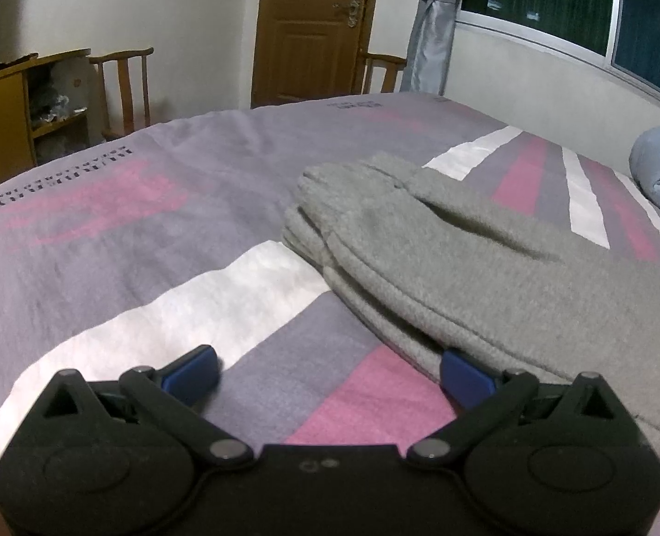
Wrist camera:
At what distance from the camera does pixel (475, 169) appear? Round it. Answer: About 44 cm.
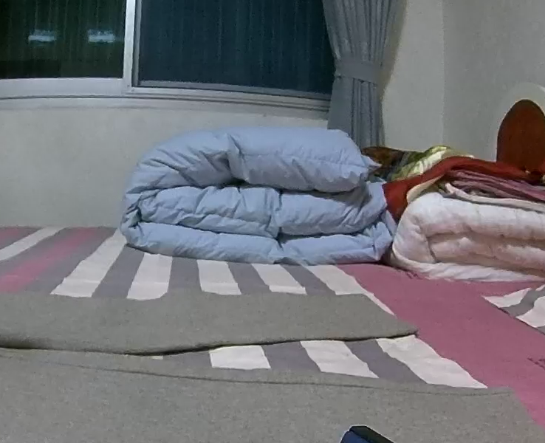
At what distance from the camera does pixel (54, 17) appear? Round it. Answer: About 187 cm.
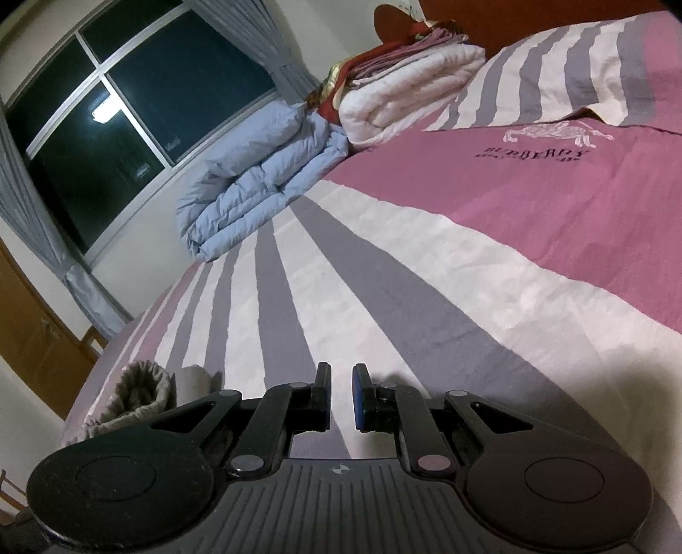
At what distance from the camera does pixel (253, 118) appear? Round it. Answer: About 75 cm.
